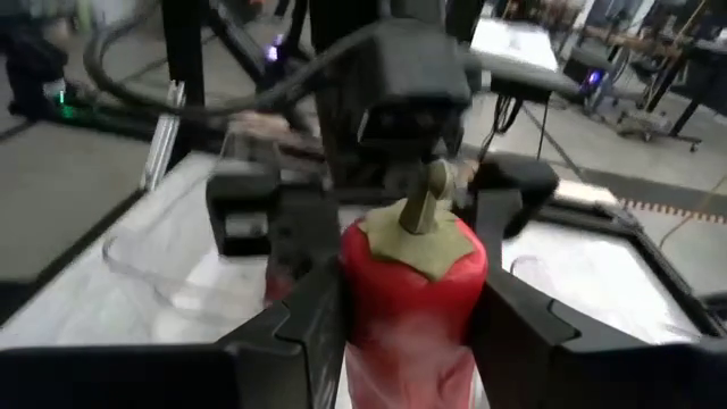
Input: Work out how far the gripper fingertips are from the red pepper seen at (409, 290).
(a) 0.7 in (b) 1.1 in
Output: b
